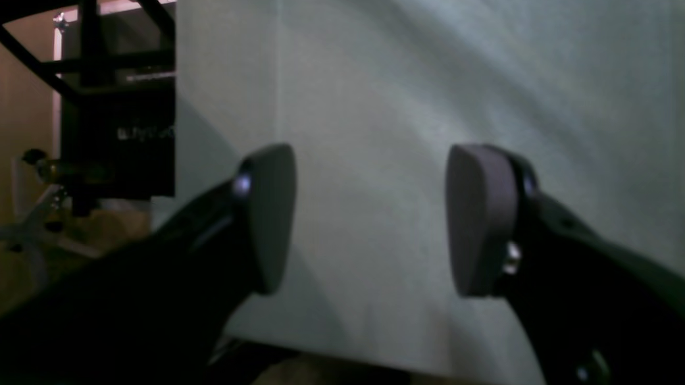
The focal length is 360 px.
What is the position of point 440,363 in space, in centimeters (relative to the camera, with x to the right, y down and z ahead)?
(6.3, 11.0, 22.6)

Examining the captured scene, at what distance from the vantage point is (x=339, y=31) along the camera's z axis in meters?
0.259

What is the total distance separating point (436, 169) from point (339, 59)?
0.107m

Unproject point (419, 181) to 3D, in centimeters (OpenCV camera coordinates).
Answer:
(5.1, -0.7, 23.2)

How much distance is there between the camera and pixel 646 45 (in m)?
0.177

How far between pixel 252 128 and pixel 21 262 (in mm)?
1783

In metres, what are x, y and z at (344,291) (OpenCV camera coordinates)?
(0.002, 0.070, 0.256)

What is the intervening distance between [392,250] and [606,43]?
0.175m

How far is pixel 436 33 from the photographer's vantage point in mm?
227

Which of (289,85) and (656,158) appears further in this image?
(289,85)

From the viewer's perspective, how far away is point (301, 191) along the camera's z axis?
27.3cm

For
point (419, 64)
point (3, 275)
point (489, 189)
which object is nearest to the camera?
point (489, 189)

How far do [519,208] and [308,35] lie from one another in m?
0.237

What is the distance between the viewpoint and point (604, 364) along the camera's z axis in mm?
60

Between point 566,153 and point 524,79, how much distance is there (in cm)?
5.0

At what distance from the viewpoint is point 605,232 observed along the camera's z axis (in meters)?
0.186

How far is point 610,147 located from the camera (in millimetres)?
185

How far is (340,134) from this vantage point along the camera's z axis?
0.258 m

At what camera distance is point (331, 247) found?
26.1 centimetres

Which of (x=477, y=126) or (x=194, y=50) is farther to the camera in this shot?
(x=194, y=50)

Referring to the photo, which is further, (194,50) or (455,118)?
(194,50)

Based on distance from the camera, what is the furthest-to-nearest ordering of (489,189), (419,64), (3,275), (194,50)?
(3,275) → (194,50) → (419,64) → (489,189)

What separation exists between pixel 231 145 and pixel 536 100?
230 millimetres
